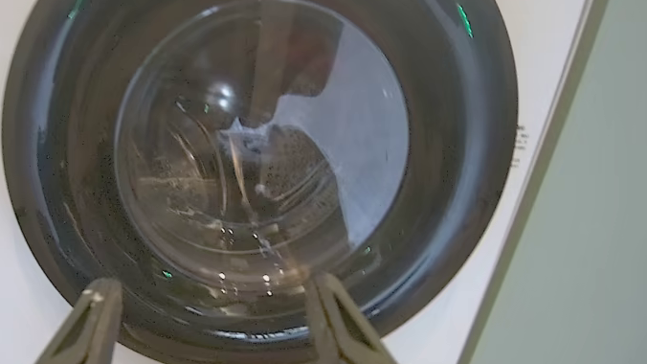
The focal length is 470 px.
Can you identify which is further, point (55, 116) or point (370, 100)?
point (370, 100)

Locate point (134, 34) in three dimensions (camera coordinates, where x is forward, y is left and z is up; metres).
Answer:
(0.393, 0.161, 0.127)

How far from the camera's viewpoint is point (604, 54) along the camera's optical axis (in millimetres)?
576

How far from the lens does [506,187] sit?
0.583 meters

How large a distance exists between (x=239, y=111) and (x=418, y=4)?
186mm

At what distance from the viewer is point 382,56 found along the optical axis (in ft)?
1.577

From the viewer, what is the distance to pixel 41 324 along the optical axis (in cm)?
46.1

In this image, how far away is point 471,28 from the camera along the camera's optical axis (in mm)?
470

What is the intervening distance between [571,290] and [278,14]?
0.549 meters

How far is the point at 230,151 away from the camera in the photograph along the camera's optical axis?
0.487 meters

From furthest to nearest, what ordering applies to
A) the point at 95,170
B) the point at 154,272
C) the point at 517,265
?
the point at 517,265 → the point at 154,272 → the point at 95,170

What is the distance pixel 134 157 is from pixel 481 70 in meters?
0.340

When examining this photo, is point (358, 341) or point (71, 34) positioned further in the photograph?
point (71, 34)

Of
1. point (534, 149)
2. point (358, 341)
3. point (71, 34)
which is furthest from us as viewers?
point (534, 149)

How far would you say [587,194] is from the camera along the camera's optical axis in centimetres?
64.5

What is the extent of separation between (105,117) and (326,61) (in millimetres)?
217

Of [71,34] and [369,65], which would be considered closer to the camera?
[71,34]

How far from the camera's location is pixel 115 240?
0.449 meters

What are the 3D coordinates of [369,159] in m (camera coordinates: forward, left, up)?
(0.521, -0.047, 0.022)

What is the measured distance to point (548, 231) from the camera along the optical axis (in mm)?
646

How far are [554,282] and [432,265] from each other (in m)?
0.241

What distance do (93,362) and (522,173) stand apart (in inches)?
22.58

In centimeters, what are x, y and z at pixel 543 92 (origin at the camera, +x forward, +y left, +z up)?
(55.4, -22.5, 9.1)
